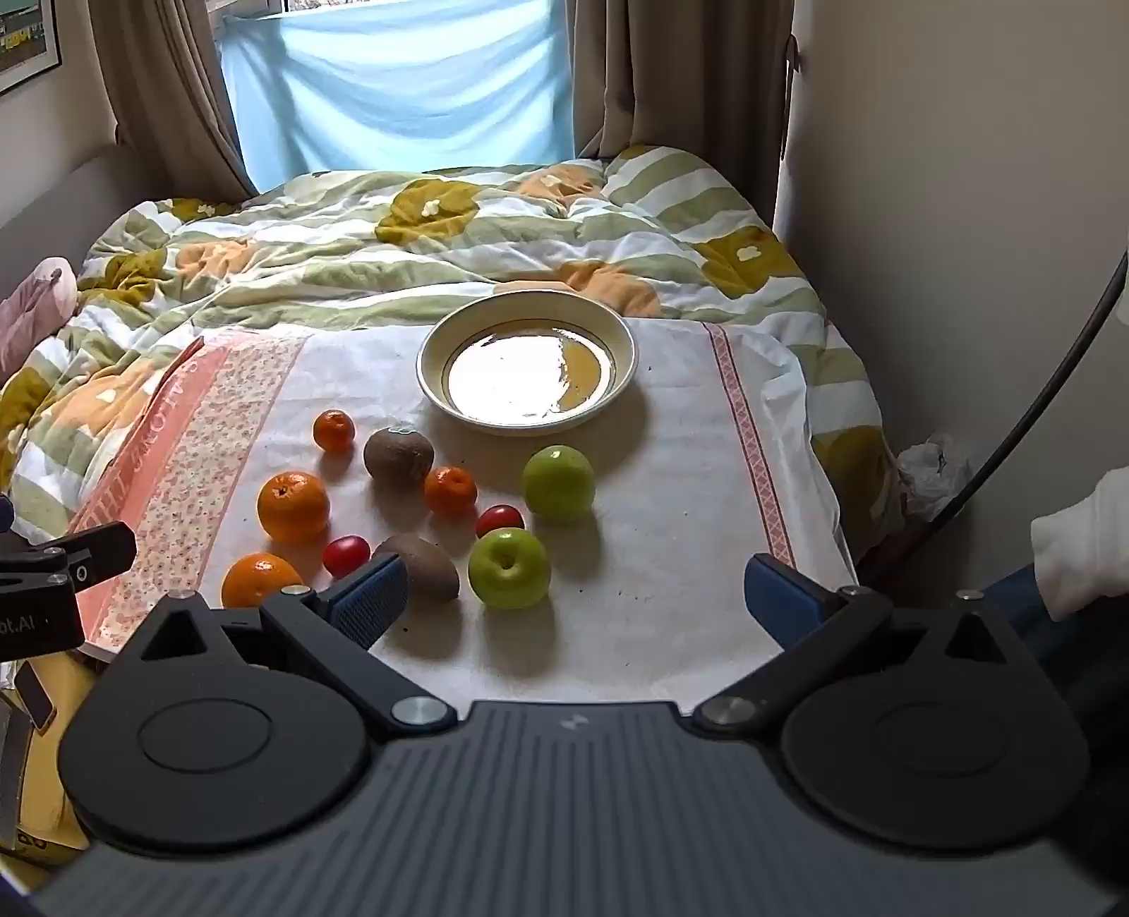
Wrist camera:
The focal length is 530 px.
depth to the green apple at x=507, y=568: 32.2 centimeters
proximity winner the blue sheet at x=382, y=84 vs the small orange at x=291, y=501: the small orange
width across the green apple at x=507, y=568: 5.1 centimeters
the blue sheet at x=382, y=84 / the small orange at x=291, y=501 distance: 157.1 centimeters
